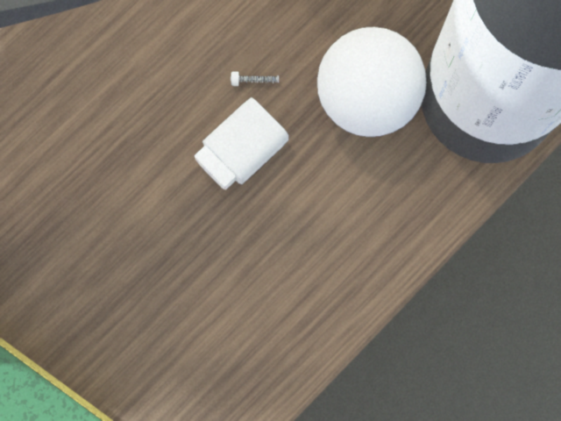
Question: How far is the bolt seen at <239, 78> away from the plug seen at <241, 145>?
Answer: 4 cm

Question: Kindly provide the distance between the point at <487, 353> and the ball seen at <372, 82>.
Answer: 72 cm

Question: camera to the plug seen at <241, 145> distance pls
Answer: 51 cm

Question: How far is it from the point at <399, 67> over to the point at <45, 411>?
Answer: 24 cm

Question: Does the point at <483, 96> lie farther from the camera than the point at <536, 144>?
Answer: no

